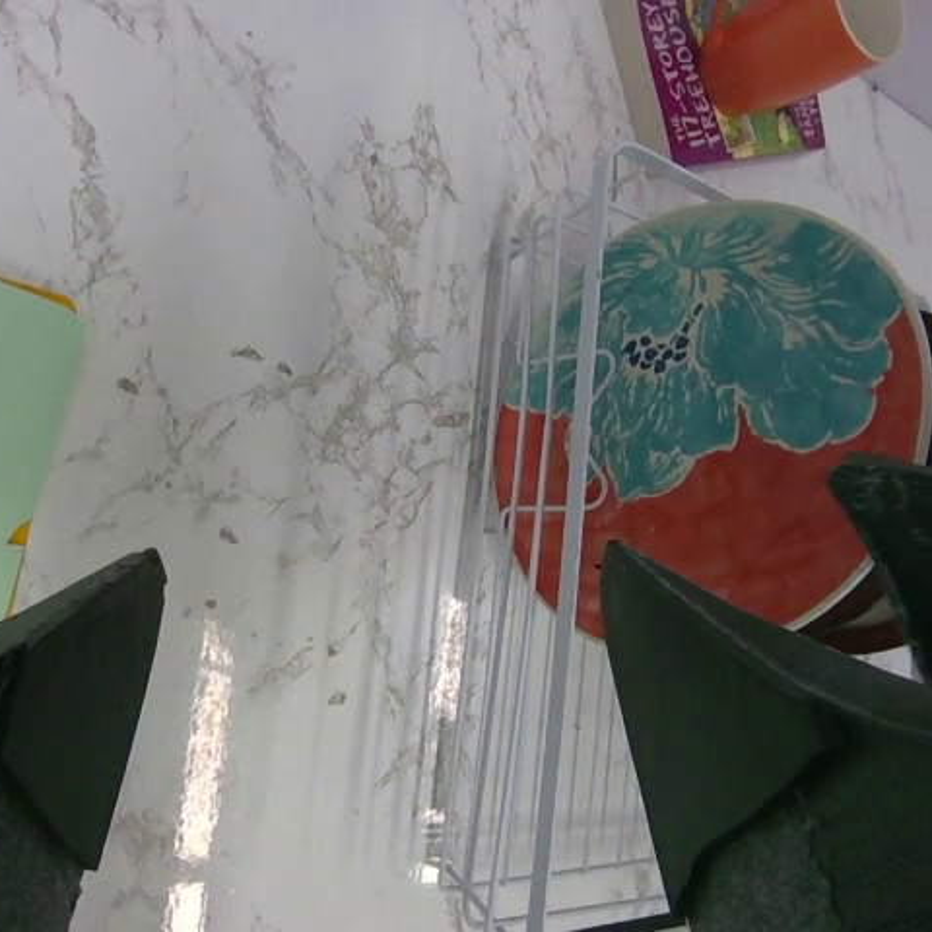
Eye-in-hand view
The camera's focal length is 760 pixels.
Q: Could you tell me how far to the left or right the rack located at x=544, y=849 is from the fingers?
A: Looks like 7.0 cm right.
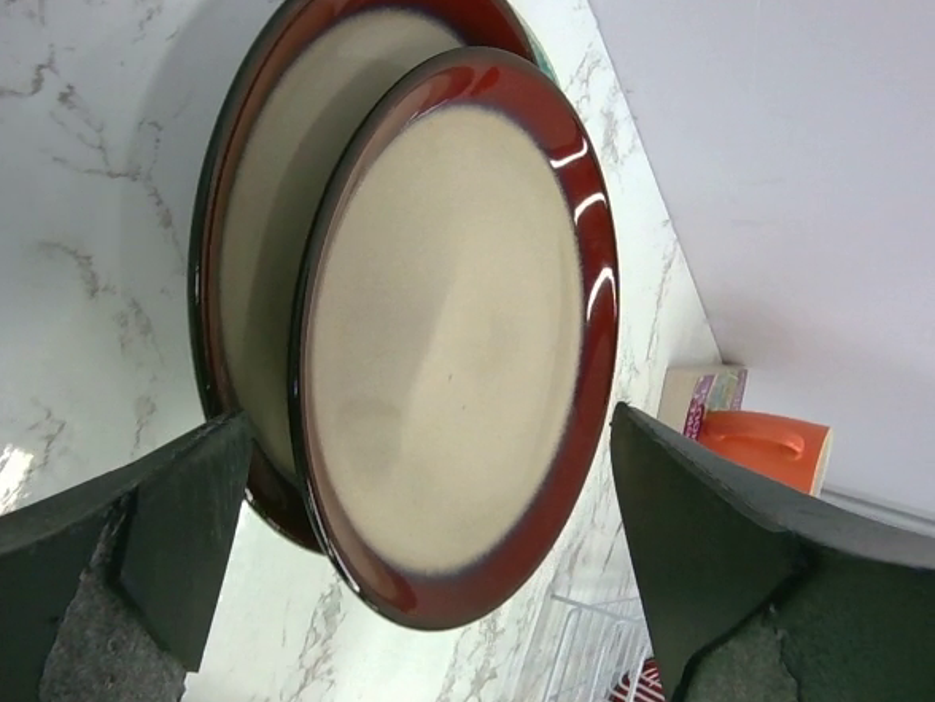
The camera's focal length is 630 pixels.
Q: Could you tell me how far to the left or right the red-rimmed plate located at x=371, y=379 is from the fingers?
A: Looks like 1.8 cm left.
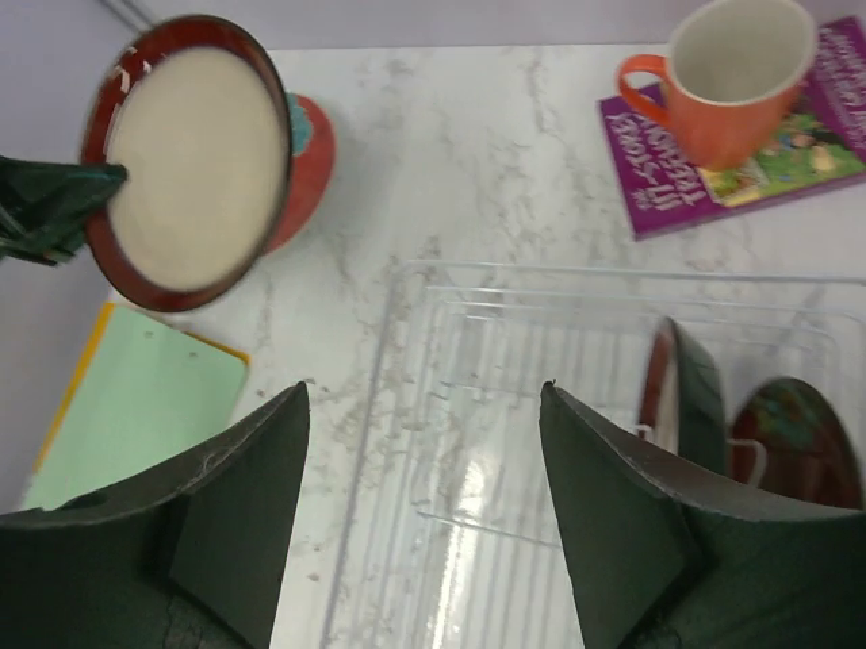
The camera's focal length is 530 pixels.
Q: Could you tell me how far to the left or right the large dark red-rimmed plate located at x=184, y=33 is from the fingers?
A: Looks like 16.5 cm left.
